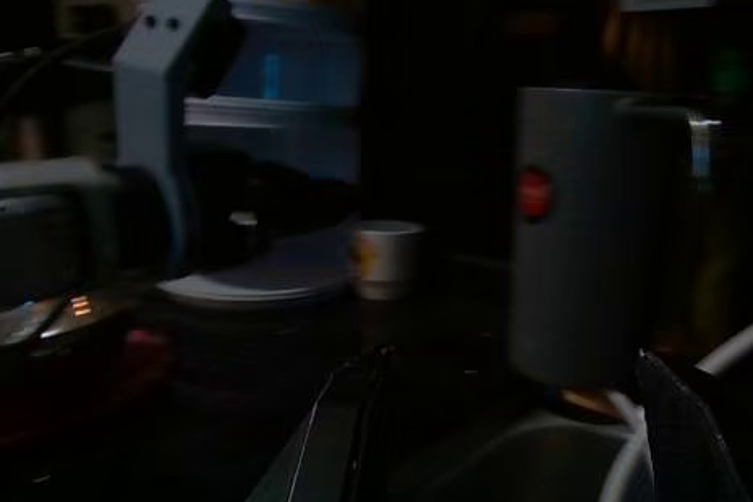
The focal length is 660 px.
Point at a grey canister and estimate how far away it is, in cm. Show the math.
Position in the image: (603, 157)
Opposite edges: (595, 388), (605, 90)
Size in the image = √((605 − 595)² + (388 − 90)²) = 298 px
True size ≈ 23.6 cm
Distance from the camera = focal length × true size ÷ size in the image = 660 × 23.6 ÷ 298 = 52.3 cm
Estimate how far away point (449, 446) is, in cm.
48.0
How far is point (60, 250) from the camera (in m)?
0.27
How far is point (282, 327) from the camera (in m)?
0.64
